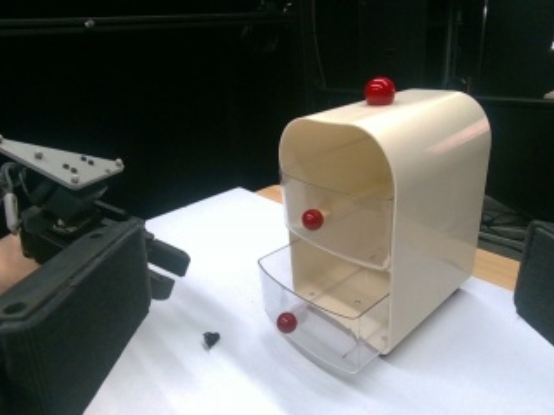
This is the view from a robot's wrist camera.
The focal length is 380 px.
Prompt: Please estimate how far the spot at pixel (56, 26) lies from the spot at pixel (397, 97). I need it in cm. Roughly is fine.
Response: About 110 centimeters apart.

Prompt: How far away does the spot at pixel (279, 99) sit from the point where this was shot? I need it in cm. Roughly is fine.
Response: I'd say 167 centimeters.

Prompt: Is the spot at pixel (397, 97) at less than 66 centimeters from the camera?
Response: yes

